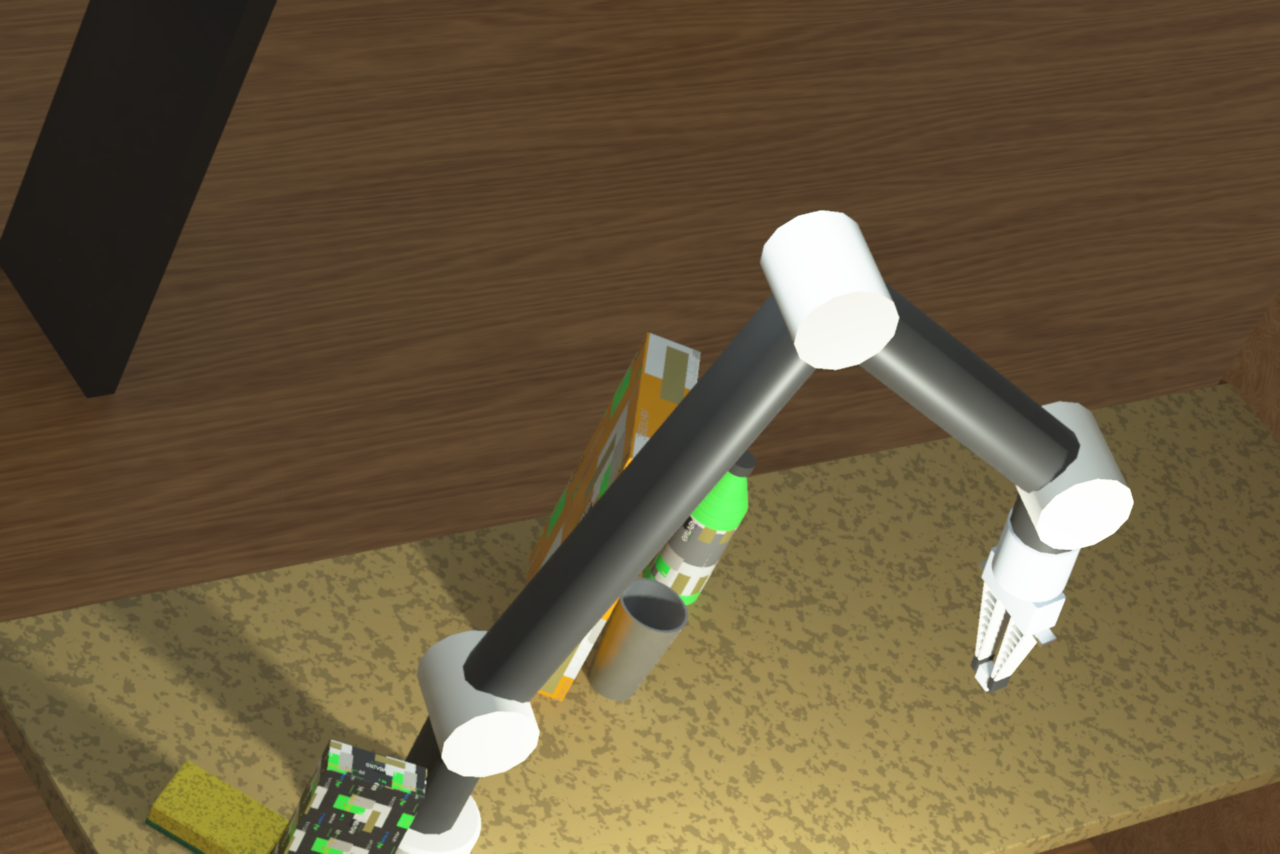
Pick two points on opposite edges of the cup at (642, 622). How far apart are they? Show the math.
Real size ≈ 12.5 cm
Edges: (594, 688), (669, 587)
Apparent size = √((669 − 594)² + (688 − 587)²) = 126 px
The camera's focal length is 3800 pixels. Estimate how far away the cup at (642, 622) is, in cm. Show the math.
Distance = focal length × real size / apparent size = 3800 × 12.5 / 126 = 377.0 cm
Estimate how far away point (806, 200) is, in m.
5.654
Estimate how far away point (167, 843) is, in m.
3.382
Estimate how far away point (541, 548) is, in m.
3.801
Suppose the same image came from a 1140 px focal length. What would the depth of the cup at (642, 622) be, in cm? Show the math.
Distance = focal length × real size / apparent size = 1140 × 12.5 / 126 = 113.1 cm
